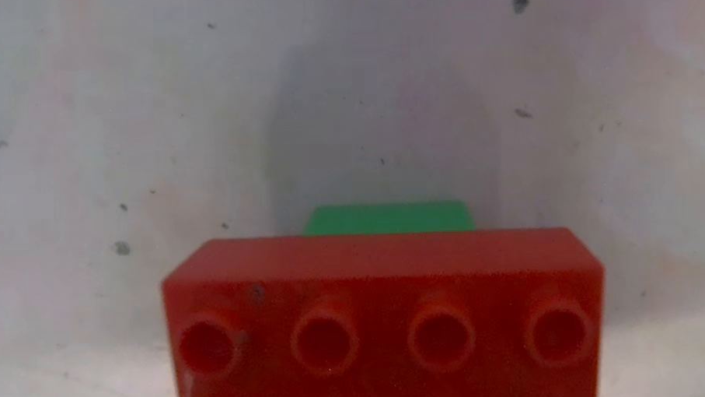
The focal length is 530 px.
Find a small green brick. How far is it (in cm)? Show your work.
Position in the image: (435, 215)
Edge pixels: (309, 221), (470, 215)
Apparent size = sqrt((470 - 309)^2 + (221 - 215)^2) = 161 px
Physical size: about 3.4 cm
Distance = focal length * physical size / apparent size = 530 * 3.4 / 161 = 11.2 cm
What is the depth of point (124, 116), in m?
0.108
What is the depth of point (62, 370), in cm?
12.1
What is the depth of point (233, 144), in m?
0.109
